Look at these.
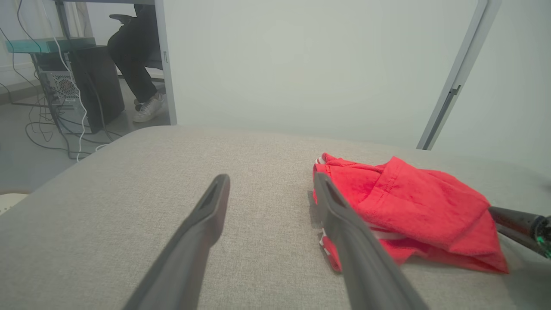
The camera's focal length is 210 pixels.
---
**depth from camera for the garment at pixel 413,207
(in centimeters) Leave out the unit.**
21.9

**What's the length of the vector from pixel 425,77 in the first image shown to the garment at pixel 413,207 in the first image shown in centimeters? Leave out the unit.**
68.9

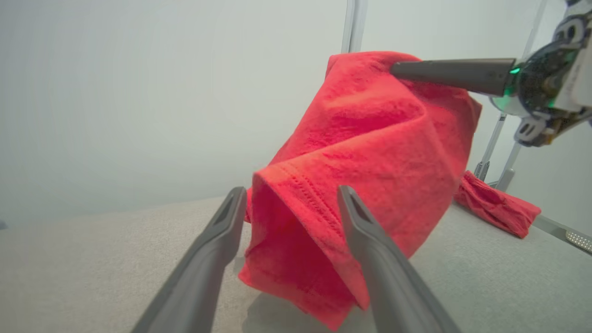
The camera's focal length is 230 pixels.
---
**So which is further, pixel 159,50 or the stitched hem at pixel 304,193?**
pixel 159,50

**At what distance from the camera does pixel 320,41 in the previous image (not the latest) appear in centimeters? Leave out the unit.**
65.8

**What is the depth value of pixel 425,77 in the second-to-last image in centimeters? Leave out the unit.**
69.5

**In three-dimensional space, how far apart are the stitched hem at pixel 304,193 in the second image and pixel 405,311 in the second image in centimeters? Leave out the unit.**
7.8

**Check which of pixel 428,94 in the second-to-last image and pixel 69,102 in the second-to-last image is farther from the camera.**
pixel 69,102 in the second-to-last image

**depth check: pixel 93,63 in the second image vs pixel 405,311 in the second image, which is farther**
pixel 93,63 in the second image

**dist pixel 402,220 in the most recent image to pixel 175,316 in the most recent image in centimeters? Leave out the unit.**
13.9

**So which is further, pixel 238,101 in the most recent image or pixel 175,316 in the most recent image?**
pixel 238,101 in the most recent image

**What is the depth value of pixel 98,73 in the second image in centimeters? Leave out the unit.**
49.5

